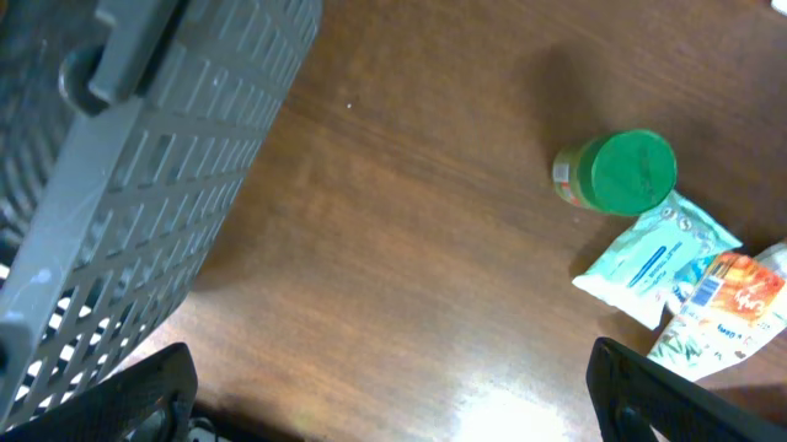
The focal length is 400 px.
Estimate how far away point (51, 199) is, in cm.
13.9
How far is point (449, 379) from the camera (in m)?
0.41
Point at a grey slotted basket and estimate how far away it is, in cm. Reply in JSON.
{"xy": [154, 160], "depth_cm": 17.4}
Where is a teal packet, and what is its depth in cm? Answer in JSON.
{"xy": [676, 235], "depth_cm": 34.6}
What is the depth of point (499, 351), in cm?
41.1
